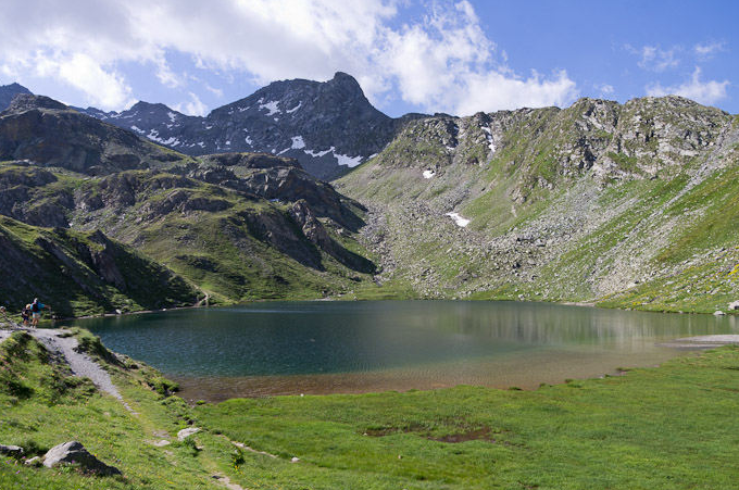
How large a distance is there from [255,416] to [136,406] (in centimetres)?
1024

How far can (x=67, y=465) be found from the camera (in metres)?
14.4

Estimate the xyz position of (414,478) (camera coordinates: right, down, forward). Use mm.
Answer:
(2676, 13933, 23675)

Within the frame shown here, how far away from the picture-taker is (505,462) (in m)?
26.4

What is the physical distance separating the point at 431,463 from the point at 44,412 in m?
24.2

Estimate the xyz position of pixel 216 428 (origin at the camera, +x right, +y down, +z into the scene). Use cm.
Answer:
(-1237, 1497, 3232)

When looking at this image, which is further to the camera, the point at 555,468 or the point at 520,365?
the point at 520,365

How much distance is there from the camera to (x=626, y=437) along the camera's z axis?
3071cm

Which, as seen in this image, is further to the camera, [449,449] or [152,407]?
[152,407]

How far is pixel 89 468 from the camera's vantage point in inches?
589

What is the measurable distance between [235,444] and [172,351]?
164 feet

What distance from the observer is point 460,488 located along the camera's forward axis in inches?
872

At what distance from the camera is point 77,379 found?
118 feet

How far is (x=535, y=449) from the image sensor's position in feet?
95.2

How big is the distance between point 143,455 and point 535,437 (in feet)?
90.0

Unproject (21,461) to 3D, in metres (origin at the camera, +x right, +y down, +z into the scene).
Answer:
(-12.28, 7.66, 14.05)

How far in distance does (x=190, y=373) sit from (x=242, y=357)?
10.4 metres

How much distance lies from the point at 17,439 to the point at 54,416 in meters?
8.84

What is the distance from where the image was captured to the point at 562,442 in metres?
29.8

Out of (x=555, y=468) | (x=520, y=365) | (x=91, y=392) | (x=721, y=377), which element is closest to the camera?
(x=555, y=468)

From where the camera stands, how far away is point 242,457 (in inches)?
998

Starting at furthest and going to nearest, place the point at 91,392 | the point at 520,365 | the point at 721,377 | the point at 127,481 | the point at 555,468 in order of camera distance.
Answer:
the point at 520,365 > the point at 721,377 > the point at 91,392 > the point at 555,468 > the point at 127,481
